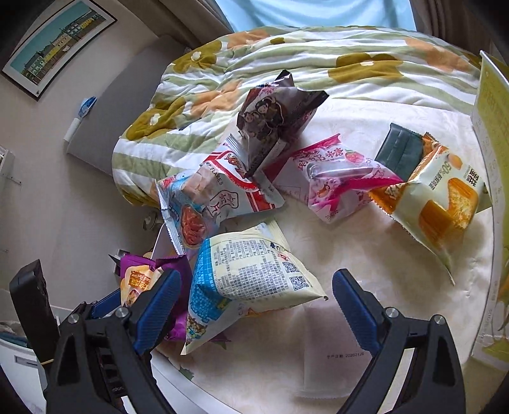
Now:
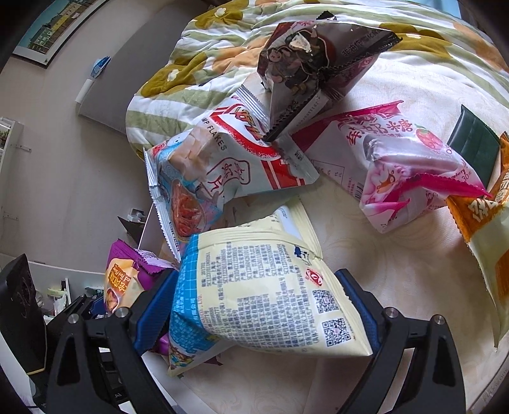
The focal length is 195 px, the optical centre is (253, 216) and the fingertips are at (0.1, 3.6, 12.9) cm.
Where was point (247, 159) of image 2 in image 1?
[236, 191]
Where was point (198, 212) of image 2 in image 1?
[203, 227]
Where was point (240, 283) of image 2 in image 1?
[239, 260]
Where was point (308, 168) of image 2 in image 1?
[277, 196]
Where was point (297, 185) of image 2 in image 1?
[270, 209]
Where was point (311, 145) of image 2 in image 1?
[276, 176]
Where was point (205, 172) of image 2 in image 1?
[208, 199]
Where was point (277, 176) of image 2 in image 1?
[256, 203]
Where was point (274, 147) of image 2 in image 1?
[254, 183]
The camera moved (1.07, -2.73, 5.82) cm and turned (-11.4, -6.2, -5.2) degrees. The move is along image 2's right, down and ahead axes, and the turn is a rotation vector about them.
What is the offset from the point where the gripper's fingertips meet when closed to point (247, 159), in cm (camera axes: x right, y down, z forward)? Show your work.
In image 1: (236, 191)
Lens distortion: too large to triangulate
Depth ≈ 12.9 cm
Right of the camera ≈ -0.5 cm
Down from the camera ≈ -3.9 cm
Offset = (right, down, depth) - fingertips = (-0.5, -3.9, 12.9) - (0.1, 3.6, 12.9) = (-0.6, -7.5, 0.0) cm
Between the fingers? no
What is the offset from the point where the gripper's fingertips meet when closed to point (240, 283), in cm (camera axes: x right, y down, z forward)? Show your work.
In image 1: (239, 260)
Lens distortion: small
Corrected for the turn = (239, 260) rotated by (11.4, 6.2, 5.2) degrees = (258, 220)
Disparity in y = 220 - 283 = -63 px
Pixels from centre = 220 - 216 = 4 px
Depth = (focal length × move down - pixels from centre × move ahead) / disparity = (195 × (-2.73) - 4 × 5.82) / (-63) = (-532.35 - 23.28) / (-63) = -555.63 / (-63) = 8.8 cm
Right of the camera = (x - centre x) × depth / focal length = (240 - 253) × 8.8 / 195 = -0.6 cm
Down from the camera = (y - centre y) × depth / focal length = (283 - 216) × 8.8 / 195 = 3.0 cm
Offset = (right, down, depth) - fingertips = (-0.6, 3.0, 8.8) - (0.1, 3.6, 12.9) = (-0.7, -0.6, -4.1) cm
Between the fingers? maybe
